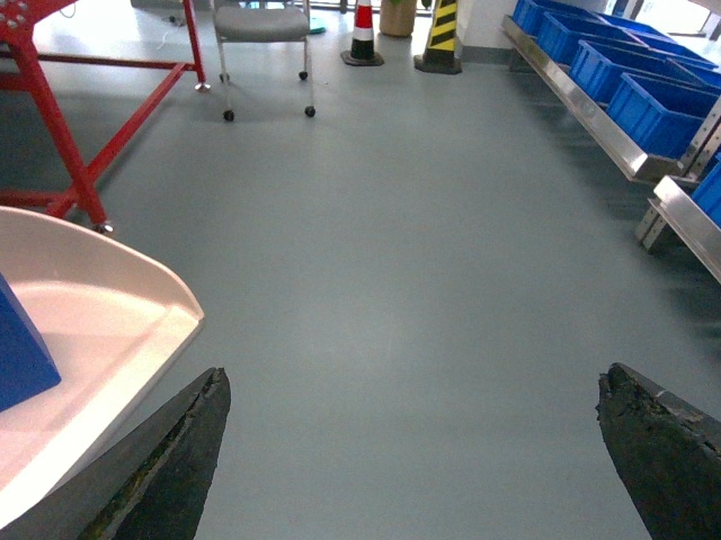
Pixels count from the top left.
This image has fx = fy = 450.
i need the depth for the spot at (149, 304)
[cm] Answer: 28.5 cm from the camera.
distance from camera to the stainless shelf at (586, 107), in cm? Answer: That's 177.3 cm.
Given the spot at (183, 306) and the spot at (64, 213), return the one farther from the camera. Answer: The spot at (64, 213) is further.
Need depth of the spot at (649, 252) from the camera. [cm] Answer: It's about 155.7 cm away.
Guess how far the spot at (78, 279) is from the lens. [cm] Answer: The spot at (78, 279) sits about 28.9 cm away.
